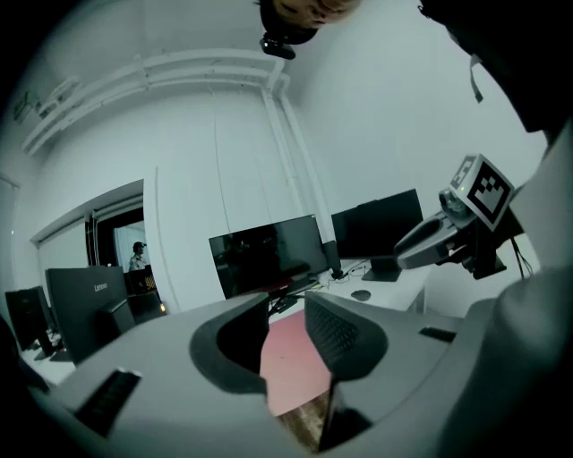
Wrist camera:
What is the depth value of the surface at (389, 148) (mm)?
685 millimeters from the camera.
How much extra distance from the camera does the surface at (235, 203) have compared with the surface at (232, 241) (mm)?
235 millimeters behind.
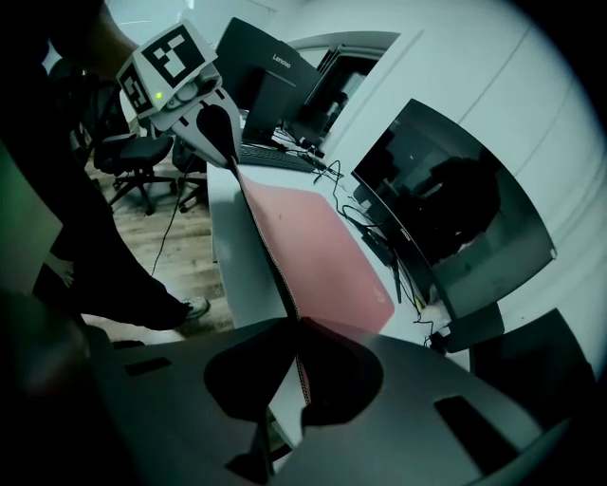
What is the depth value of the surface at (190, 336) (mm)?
615 millimeters from the camera.
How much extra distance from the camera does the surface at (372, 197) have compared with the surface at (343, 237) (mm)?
153 millimeters behind.
